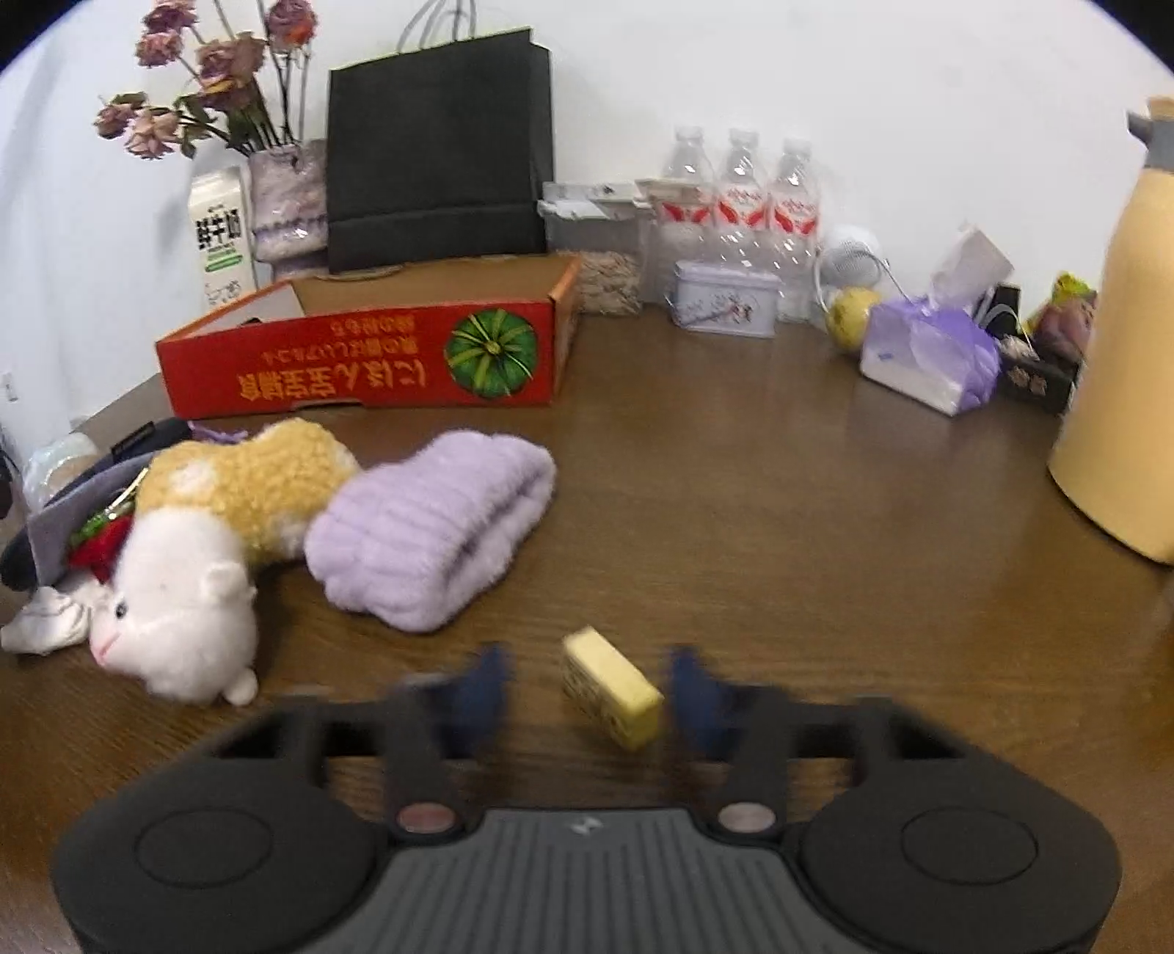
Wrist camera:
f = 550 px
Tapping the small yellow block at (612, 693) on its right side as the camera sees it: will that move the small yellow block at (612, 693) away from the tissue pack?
Yes.
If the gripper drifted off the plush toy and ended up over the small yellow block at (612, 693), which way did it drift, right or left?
Right.
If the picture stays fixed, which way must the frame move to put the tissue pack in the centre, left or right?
Right.
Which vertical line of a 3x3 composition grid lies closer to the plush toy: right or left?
Left.
